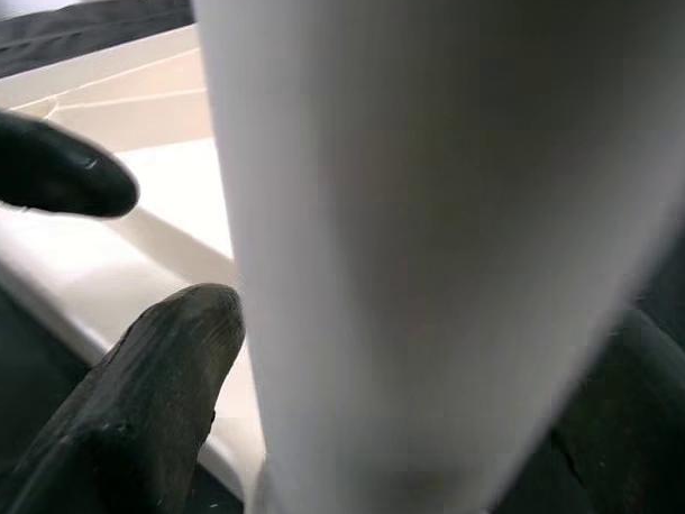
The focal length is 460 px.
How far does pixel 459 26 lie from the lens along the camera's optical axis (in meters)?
0.032

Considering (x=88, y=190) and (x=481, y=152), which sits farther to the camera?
(x=88, y=190)

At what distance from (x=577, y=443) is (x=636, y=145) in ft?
0.162

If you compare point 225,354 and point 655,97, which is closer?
point 655,97

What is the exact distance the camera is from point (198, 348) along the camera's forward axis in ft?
0.235

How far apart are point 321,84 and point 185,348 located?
0.048m

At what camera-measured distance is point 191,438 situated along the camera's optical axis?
2.72 inches

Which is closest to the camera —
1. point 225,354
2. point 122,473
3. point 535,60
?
point 535,60

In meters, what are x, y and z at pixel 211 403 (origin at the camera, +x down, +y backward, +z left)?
(0.025, -0.078, 0.023)

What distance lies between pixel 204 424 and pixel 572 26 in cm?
7.3

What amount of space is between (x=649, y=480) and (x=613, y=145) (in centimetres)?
4.9

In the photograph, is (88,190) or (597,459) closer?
(597,459)

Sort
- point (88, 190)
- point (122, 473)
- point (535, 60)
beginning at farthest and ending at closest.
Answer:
point (88, 190), point (122, 473), point (535, 60)

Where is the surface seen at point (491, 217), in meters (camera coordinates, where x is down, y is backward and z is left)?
(-0.003, -0.039, -0.013)

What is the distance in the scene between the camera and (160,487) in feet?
0.200

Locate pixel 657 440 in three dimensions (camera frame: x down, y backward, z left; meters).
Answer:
(0.025, -0.062, -0.043)

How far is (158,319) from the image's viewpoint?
0.072 m

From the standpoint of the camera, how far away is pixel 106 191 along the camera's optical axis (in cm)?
14.6

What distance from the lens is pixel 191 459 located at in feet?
0.232

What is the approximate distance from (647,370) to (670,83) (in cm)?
4.2

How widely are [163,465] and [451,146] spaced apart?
0.056 meters

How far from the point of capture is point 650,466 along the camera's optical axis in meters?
0.063

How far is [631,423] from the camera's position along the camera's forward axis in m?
0.065
